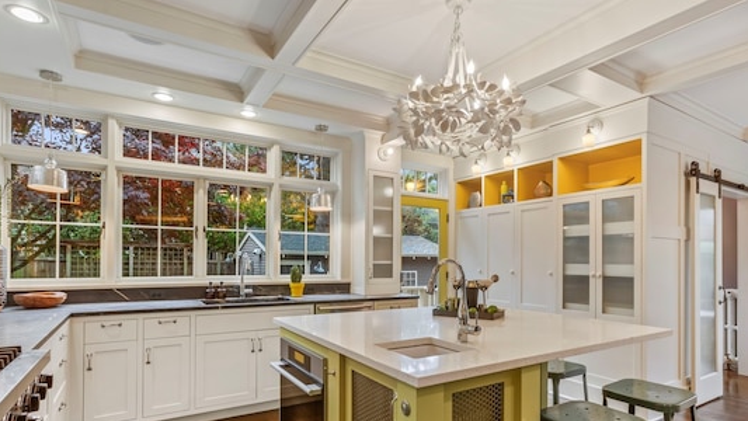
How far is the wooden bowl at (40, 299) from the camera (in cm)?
308.4
